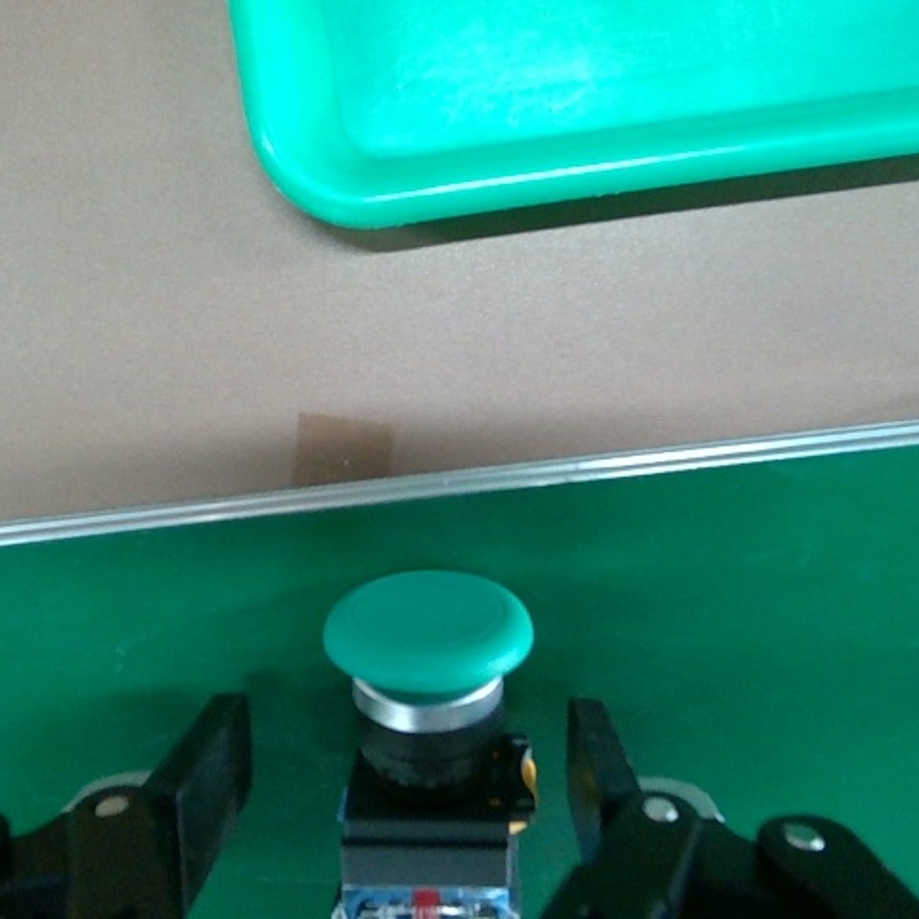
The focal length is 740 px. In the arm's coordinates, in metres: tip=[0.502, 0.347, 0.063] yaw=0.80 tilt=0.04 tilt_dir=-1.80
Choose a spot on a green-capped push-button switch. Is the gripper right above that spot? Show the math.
Green-capped push-button switch: at (425, 642)
Where the gripper would land: (413, 732)
Error right in the image ≈ 0.005 m
Error up in the image ≈ 0.033 m
Image right, in the arm's axes = (cos(yaw), sin(yaw)) = (cos(0.80), sin(0.80)) = (0.697, 0.717)
Image up, in the arm's axes = (-sin(yaw), cos(yaw)) = (-0.717, 0.697)
Move = error right * image right + error up * image up = 0.005 * (0.697, 0.717) + 0.033 * (-0.717, 0.697) = (-0.020, 0.027) m
Goal = tip + move = (0.502, 0.347) + (-0.020, 0.027) = (0.482, 0.374) m
Distance to move = sqrt((-0.020)^2 + 0.027^2) = 0.034 m
Lined up (within 0.02 m)? 0.034 >= 0.02, so no
